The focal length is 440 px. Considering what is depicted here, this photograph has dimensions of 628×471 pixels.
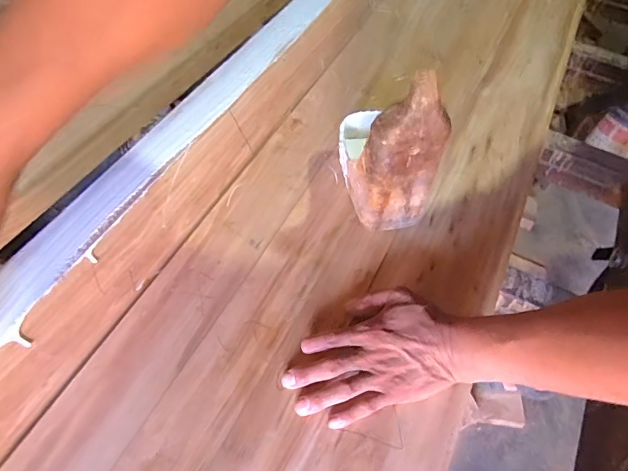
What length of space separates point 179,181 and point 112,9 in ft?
0.831

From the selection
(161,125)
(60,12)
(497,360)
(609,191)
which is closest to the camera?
(60,12)

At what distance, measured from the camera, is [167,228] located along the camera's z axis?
51.0cm

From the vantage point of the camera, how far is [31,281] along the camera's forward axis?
38.4 cm

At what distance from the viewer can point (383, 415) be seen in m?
0.432

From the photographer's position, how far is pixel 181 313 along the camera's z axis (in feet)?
1.613

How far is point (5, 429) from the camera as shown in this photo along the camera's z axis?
16.04 inches

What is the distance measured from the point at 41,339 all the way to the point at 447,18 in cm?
83.6

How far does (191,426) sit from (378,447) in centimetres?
18.1

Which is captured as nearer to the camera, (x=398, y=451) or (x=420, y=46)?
(x=398, y=451)

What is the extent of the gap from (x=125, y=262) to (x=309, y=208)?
23.0 cm

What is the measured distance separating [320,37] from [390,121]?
1.061ft

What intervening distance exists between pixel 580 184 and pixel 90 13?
30.75 inches

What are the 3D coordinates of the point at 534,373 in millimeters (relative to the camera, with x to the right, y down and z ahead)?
(184, 115, 354)

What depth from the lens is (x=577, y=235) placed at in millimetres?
1454

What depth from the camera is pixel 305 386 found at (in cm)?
43.9

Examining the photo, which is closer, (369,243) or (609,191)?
(369,243)

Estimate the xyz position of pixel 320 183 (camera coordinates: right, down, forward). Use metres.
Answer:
(0.009, -0.072, 0.599)

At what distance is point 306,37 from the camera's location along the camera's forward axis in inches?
25.02

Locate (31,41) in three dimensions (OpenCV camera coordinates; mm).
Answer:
(-151, -104, 243)

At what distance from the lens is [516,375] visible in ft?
1.210

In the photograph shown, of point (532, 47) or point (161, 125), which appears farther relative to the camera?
point (532, 47)

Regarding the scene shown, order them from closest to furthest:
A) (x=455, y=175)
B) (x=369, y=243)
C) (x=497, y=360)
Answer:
(x=497, y=360) → (x=369, y=243) → (x=455, y=175)
